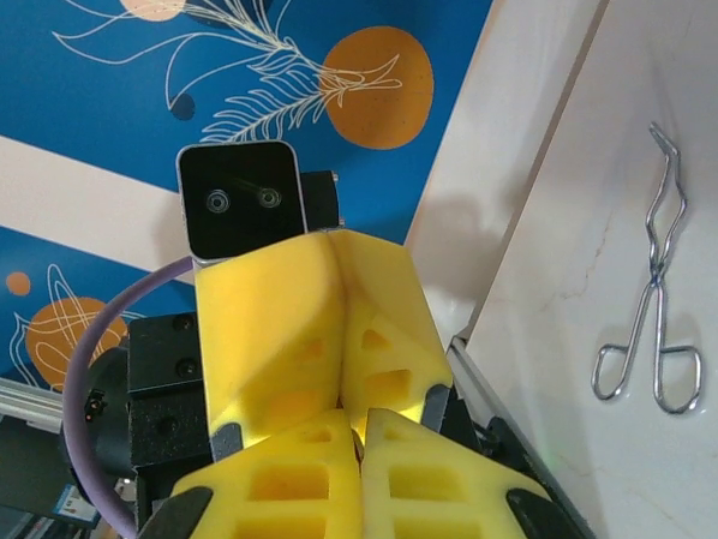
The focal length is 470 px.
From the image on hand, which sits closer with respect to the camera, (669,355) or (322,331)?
(322,331)

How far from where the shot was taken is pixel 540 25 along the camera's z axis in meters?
0.639

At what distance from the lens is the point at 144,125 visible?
25.31 inches

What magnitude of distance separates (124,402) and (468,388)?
50.6 cm

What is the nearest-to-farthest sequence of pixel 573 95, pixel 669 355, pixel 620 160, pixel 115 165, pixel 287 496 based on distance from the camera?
pixel 287 496 < pixel 669 355 < pixel 620 160 < pixel 573 95 < pixel 115 165

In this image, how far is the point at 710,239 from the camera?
0.332m

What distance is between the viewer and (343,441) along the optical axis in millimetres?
78

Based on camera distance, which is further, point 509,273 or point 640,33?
point 509,273

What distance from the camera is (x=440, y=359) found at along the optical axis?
9.2 centimetres

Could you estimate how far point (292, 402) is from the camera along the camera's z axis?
0.278 feet

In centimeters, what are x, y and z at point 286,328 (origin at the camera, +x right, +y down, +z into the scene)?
(-1.2, 1.0, 7.8)

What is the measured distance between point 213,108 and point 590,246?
0.504 m

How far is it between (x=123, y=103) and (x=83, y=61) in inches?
2.79

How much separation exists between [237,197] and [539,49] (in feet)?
2.055

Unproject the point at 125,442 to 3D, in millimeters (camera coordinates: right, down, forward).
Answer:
(-99, 73, 197)

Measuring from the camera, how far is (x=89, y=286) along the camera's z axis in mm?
706

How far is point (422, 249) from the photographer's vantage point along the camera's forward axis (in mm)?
706

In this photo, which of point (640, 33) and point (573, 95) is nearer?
point (640, 33)

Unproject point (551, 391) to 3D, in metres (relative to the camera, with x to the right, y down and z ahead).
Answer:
(0.186, 0.118, 0.456)

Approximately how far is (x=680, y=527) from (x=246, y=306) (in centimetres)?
33.3

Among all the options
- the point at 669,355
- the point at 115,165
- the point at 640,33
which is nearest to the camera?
the point at 669,355

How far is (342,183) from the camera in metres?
0.676
